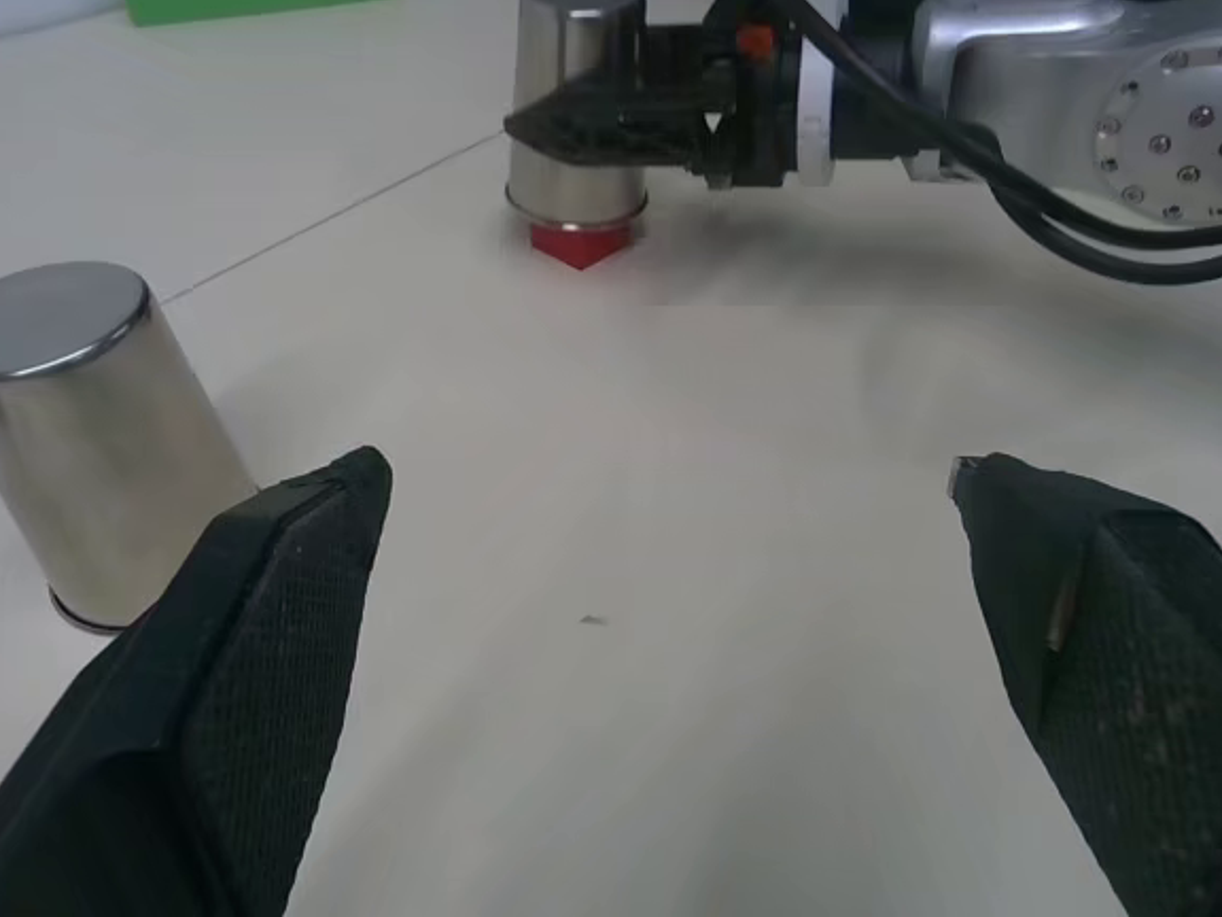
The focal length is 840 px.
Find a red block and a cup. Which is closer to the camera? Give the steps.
Red block: at (586, 240), depth: about 34.5 cm
Cup: at (565, 47), depth: about 29.1 cm
Compare the depths: 29.1 < 34.5
Closer: cup
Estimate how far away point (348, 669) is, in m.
0.088
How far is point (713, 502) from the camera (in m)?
0.249
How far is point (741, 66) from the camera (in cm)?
27.5
